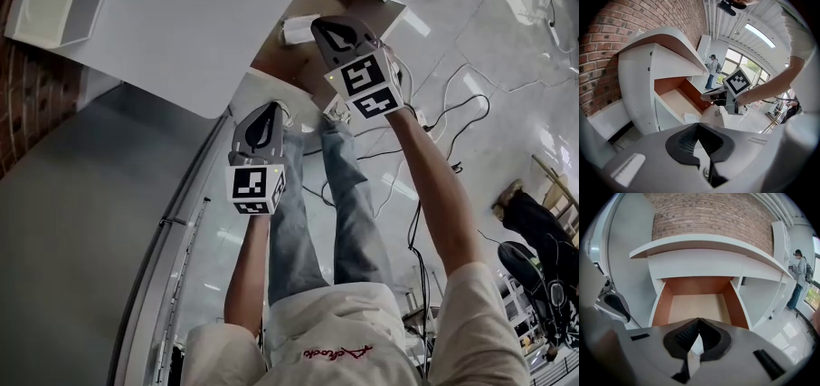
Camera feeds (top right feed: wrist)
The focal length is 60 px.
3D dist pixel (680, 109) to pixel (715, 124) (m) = 0.20
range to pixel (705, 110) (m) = 0.42
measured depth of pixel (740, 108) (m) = 0.19
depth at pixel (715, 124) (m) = 0.22
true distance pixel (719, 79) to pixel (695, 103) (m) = 3.10
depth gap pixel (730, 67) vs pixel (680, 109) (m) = 2.47
